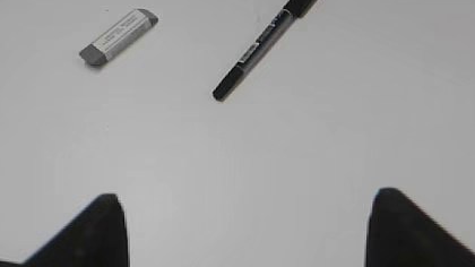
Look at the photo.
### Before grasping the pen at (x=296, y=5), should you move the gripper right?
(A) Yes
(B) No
A

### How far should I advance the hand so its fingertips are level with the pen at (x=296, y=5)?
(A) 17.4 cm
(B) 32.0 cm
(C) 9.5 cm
B

